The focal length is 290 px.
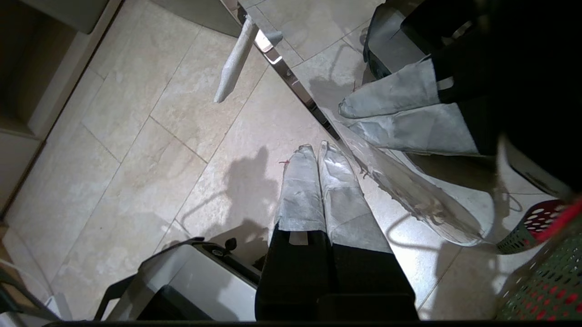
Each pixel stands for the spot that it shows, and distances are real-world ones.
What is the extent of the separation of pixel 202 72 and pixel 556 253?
1064 mm

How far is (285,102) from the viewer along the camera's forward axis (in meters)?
0.872

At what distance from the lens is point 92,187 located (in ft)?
3.809

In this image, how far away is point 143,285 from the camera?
606mm

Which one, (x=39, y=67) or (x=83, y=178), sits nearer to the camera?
(x=83, y=178)

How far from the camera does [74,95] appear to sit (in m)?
1.342

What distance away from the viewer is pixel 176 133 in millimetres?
1027

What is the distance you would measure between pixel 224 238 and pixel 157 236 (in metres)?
0.272

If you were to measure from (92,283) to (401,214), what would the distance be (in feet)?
3.599

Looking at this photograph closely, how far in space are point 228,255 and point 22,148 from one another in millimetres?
1310

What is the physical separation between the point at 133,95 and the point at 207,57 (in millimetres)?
370

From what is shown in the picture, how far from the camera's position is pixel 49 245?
1206mm

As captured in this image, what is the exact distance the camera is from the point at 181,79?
1069 mm

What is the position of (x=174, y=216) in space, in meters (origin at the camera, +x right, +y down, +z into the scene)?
(-0.379, 0.173, 0.960)

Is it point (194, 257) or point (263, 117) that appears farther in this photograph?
point (263, 117)

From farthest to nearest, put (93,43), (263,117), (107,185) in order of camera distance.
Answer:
1. (93,43)
2. (107,185)
3. (263,117)

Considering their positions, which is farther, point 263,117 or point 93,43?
point 93,43

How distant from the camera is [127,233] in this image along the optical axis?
1.036 meters

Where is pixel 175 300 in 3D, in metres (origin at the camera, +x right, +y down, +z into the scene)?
(-0.226, 0.270, 0.574)

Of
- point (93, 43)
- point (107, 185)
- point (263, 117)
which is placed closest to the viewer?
point (263, 117)

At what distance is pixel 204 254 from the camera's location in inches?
22.18

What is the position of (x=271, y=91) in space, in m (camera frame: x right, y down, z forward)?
(-0.059, -0.220, 0.900)

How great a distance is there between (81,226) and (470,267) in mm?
1314
